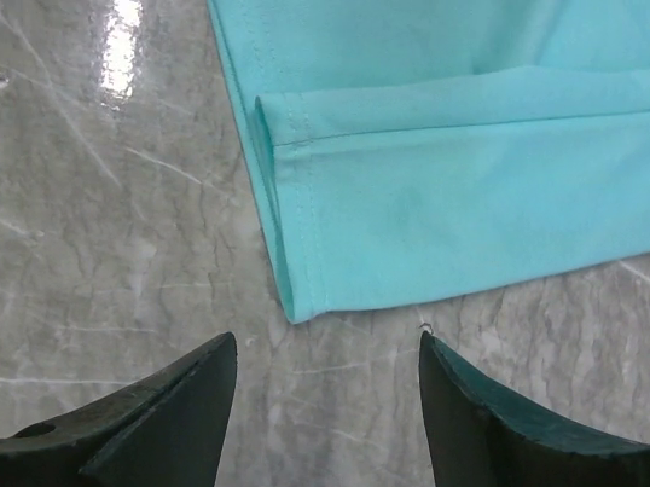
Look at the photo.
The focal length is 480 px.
Tell me if the cloth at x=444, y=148 is further right than the fingers. (Y/N)

Y

Say the depth of the cloth.

about 8.3 inches

